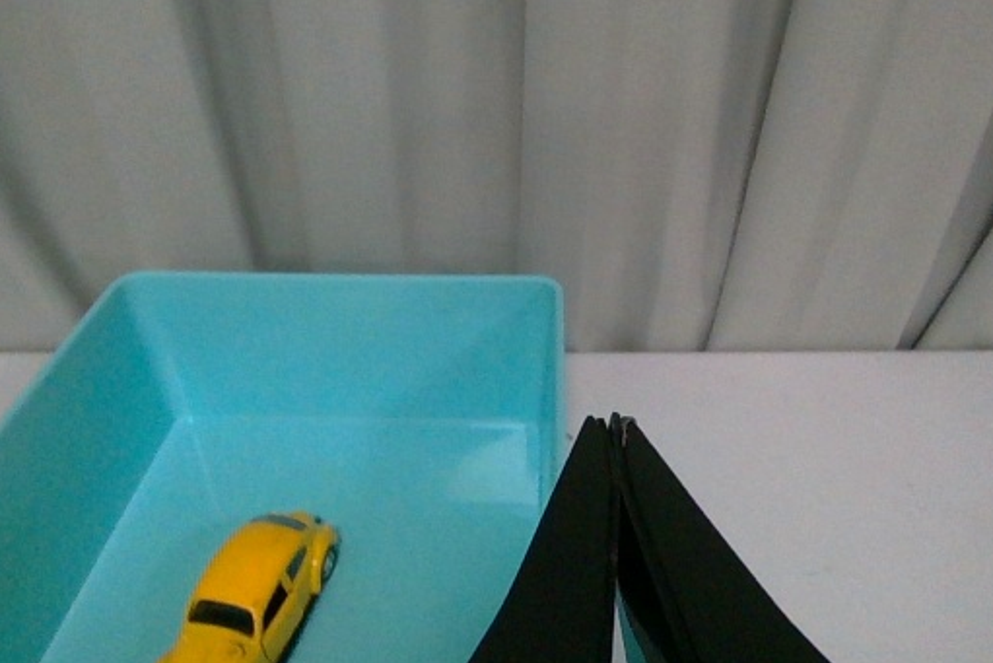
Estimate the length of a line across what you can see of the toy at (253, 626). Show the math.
Physical size ≈ 4.6 cm
Endpoints: (193, 596), (290, 645)
Size in pixels = sqrt((290 - 193)^2 + (645 - 596)^2) = 109 px
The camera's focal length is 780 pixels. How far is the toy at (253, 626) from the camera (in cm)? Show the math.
Depth = focal length * physical size / size in pixels = 780 * 4.6 / 109 = 32.9 cm
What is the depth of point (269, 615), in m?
0.318
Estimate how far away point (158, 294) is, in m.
0.421
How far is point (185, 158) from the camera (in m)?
0.413
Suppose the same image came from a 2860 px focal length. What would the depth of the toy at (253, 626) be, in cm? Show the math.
Depth = focal length * physical size / size in pixels = 2860 * 4.6 / 109 = 120.7 cm
